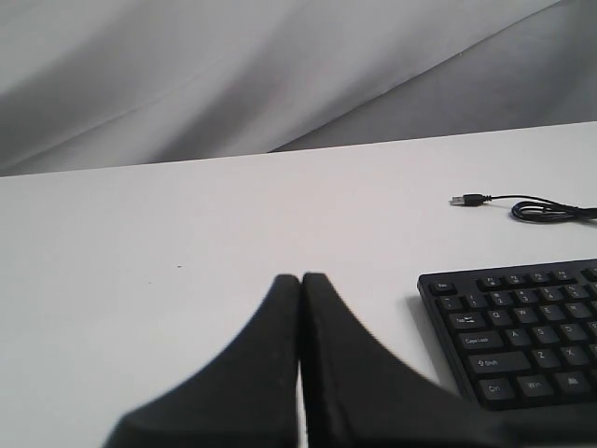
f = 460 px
[request] Measure how far the keyboard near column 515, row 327 is from the gripper's fingertips.
(A) 28.1 centimetres
(B) 7.0 centimetres
(C) 14.0 centimetres
[reply] A
